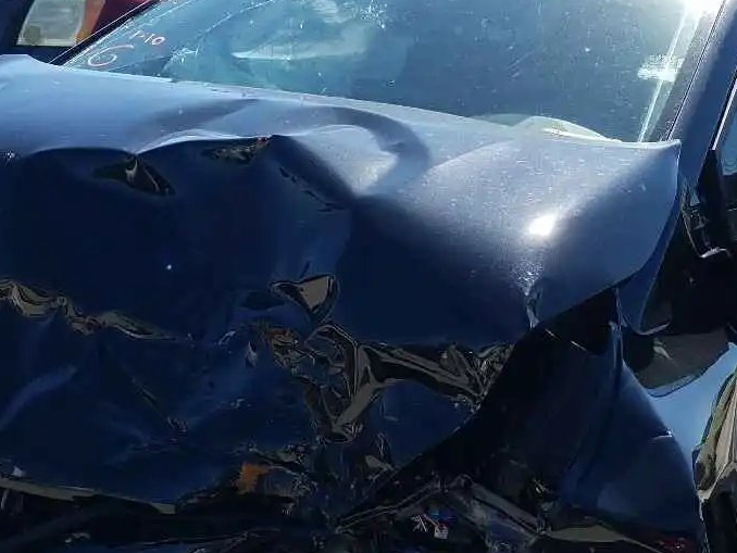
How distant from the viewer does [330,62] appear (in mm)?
3323

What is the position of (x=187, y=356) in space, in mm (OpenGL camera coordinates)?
(-300, -133, -2346)

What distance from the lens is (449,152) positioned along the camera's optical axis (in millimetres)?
2615

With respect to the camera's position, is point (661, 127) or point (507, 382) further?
point (661, 127)

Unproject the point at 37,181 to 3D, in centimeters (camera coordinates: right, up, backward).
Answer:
(-60, 17, -254)

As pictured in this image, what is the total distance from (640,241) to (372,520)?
70 centimetres

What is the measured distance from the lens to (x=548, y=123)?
2981 millimetres

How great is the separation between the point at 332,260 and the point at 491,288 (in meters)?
0.28

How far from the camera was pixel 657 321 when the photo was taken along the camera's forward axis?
252cm

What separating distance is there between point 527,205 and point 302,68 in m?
1.06

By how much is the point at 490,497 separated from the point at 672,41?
4.16ft

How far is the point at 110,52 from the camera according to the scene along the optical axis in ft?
11.9

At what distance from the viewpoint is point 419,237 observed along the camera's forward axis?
7.69ft

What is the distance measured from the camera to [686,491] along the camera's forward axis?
2.27 metres

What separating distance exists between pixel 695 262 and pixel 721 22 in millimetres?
673

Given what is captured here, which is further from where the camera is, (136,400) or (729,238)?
(729,238)

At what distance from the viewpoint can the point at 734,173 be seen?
9.47 feet

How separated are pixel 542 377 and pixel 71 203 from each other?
34.8 inches

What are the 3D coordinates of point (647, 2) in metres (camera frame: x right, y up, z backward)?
(0.63, 0.62, -3.21)

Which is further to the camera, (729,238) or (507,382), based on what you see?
(729,238)

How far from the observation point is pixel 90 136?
263 cm
